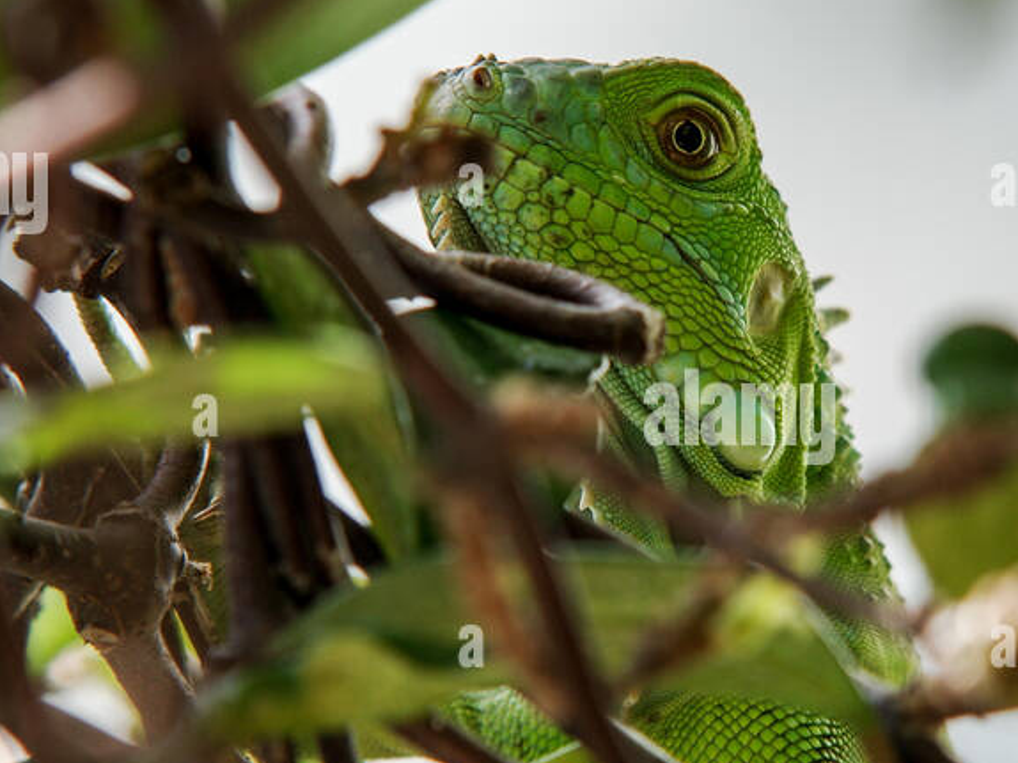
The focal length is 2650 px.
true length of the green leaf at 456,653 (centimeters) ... 7.5
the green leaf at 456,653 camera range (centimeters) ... 32.4
